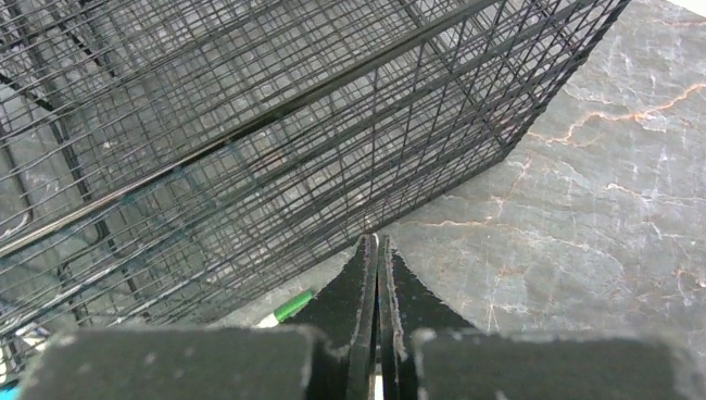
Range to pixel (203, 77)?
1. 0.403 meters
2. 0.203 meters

1

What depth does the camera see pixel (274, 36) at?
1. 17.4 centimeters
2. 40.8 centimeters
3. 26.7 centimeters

2

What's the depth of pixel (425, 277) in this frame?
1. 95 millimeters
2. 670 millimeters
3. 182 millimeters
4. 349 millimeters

4

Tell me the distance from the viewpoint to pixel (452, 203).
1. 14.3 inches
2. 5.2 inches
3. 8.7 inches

1

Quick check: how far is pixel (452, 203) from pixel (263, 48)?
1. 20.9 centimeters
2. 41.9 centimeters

1

